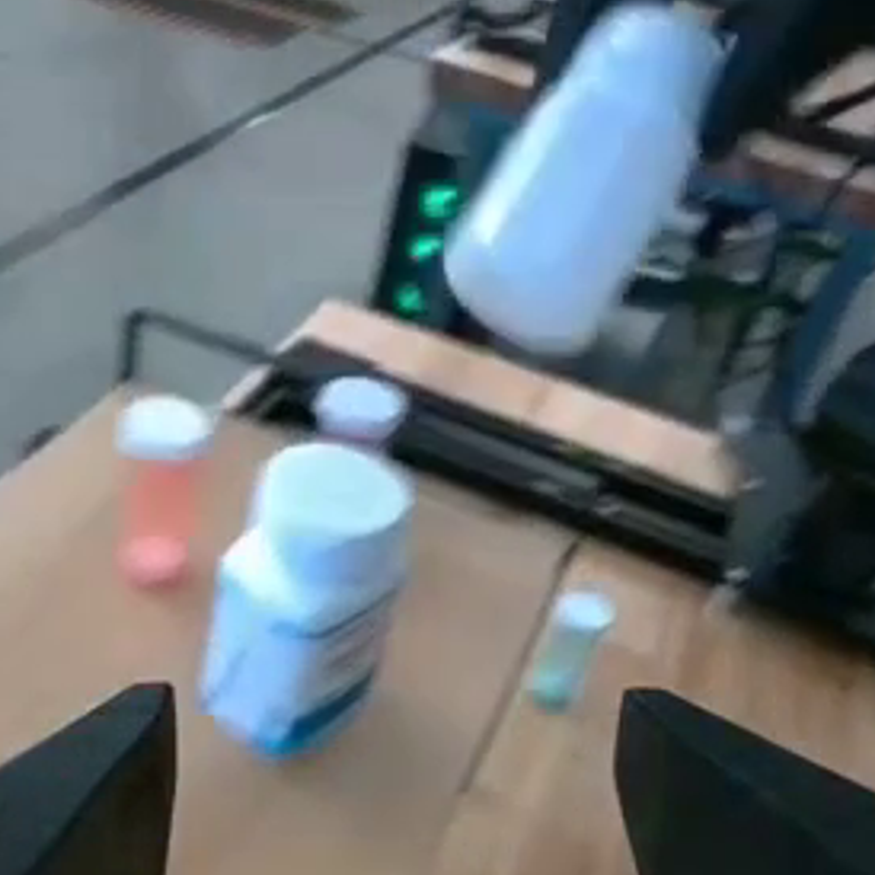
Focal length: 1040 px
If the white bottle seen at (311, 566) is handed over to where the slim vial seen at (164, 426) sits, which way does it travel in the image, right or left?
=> left
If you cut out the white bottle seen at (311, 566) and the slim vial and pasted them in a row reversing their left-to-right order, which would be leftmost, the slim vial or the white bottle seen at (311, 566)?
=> the white bottle
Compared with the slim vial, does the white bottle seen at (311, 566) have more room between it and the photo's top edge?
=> yes
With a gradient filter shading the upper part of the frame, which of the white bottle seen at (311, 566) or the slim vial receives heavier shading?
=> the slim vial
